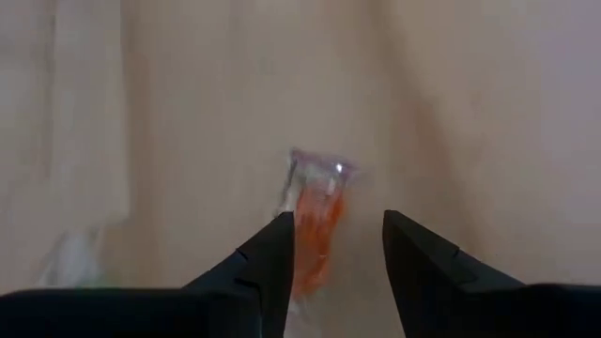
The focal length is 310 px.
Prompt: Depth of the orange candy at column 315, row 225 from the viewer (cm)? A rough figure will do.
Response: 12 cm.

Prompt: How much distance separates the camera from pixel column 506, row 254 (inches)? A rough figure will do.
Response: 4 in.

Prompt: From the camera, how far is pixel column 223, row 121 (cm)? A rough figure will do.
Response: 14 cm.

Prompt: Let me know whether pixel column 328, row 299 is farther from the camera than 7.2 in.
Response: No.

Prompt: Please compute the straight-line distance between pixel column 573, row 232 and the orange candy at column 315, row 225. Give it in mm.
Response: 90 mm.

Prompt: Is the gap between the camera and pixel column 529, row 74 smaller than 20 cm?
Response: Yes.

